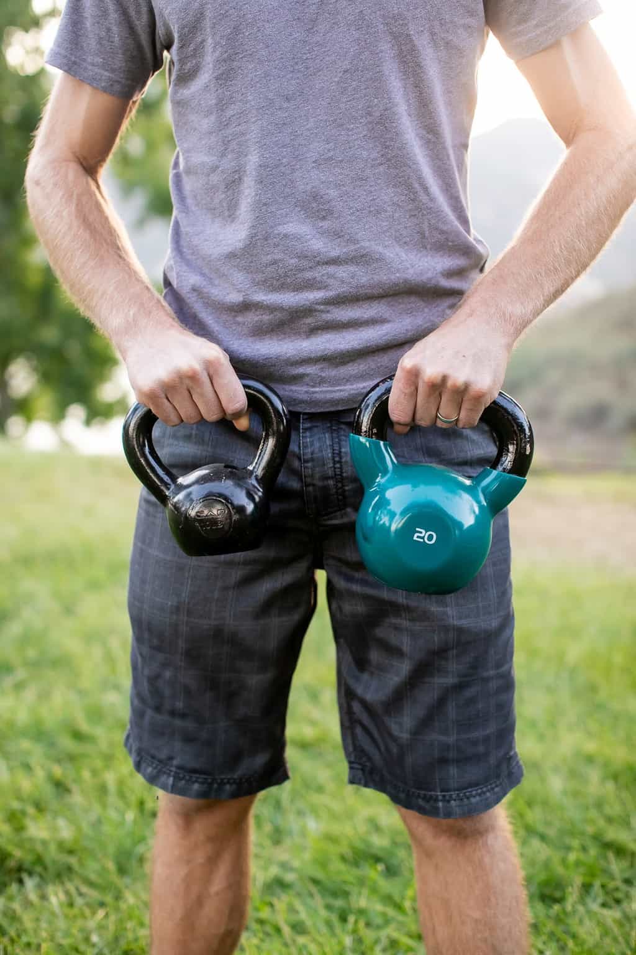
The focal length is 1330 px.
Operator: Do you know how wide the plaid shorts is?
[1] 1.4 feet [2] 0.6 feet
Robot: [1]
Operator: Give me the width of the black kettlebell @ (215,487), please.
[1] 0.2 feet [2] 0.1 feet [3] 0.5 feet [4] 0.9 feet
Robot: [3]
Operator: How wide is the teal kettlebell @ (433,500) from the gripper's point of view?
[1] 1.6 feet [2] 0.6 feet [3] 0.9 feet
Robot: [2]
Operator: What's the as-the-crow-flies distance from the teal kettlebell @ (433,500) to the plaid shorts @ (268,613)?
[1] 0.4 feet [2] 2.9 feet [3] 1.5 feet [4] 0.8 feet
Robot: [4]
